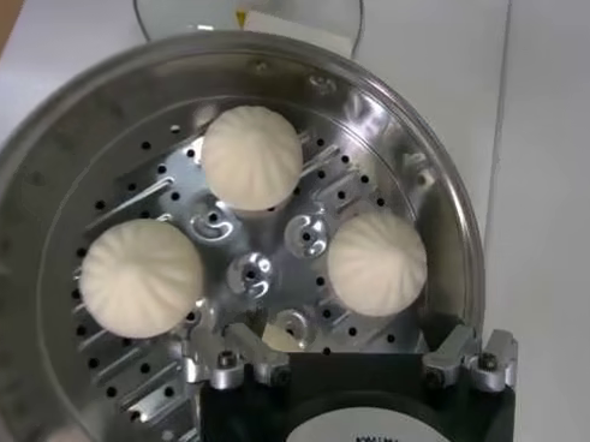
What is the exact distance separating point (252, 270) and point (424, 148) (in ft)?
0.50

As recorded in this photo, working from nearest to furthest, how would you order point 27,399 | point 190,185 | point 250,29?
point 27,399
point 250,29
point 190,185

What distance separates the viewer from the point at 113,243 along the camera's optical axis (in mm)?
253

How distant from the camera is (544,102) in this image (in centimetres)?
53.3

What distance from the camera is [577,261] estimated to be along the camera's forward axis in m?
0.49

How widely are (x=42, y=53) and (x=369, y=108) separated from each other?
400mm

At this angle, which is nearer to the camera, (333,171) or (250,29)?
(250,29)

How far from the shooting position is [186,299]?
0.26 meters

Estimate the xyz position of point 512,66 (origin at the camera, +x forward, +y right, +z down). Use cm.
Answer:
(53.8, 31.1, -22.1)

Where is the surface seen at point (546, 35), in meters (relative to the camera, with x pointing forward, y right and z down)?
(0.556, 0.375, -0.277)

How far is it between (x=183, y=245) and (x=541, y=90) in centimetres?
54.4

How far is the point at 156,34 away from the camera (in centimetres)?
48.2

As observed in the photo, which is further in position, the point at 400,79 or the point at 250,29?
the point at 400,79

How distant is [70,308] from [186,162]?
12.9cm

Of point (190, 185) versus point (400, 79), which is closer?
point (190, 185)

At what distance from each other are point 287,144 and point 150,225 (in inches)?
4.18

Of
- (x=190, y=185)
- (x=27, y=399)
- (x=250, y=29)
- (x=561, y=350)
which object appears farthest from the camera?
(x=561, y=350)

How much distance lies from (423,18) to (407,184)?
0.35 metres

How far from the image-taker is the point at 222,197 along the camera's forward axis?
284 millimetres

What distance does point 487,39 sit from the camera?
1.776ft

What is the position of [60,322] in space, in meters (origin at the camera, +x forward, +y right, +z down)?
(0.278, -0.159, 0.069)

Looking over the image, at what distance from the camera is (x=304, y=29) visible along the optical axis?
287 mm

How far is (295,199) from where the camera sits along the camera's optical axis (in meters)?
0.31
